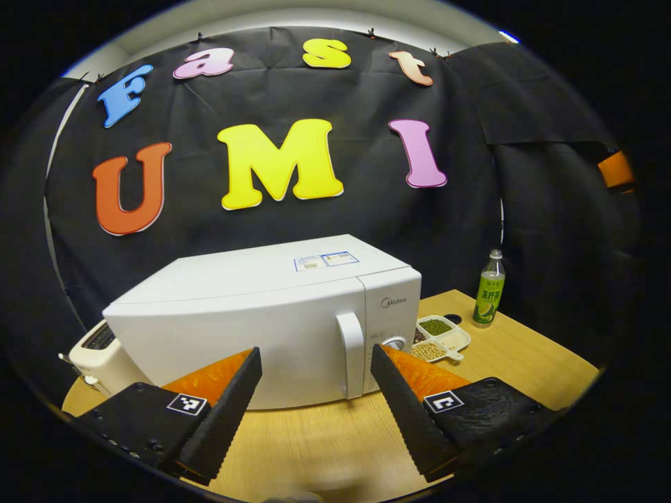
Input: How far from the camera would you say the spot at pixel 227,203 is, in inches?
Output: 21.4 inches
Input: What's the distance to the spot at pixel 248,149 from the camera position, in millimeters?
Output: 539 millimeters
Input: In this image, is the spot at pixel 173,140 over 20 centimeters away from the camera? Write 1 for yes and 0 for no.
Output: 1
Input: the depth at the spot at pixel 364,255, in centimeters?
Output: 32.4 centimeters
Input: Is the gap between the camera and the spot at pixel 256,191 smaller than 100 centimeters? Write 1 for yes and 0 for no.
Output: 1
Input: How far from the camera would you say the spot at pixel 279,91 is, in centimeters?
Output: 52.3 centimeters
